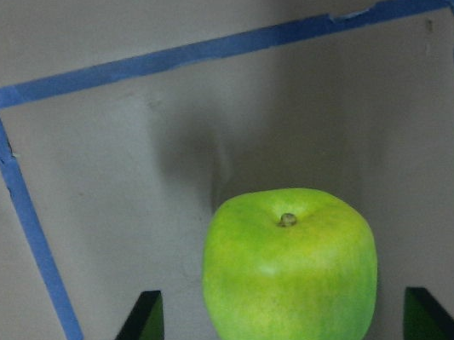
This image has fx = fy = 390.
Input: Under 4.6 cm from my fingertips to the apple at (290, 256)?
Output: Yes.
